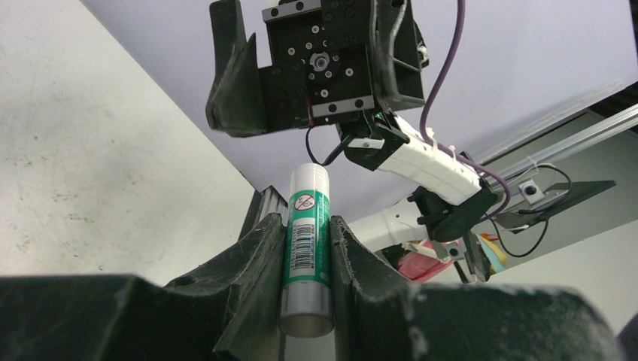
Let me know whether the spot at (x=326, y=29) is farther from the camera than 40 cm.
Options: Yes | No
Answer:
No
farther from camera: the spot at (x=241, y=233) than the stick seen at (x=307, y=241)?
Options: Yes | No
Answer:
Yes
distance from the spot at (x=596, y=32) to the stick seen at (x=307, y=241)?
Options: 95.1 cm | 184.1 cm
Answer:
95.1 cm
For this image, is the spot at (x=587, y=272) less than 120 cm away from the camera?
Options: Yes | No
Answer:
No
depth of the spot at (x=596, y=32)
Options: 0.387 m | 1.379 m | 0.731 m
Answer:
0.731 m
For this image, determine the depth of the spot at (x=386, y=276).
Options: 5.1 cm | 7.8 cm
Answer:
7.8 cm
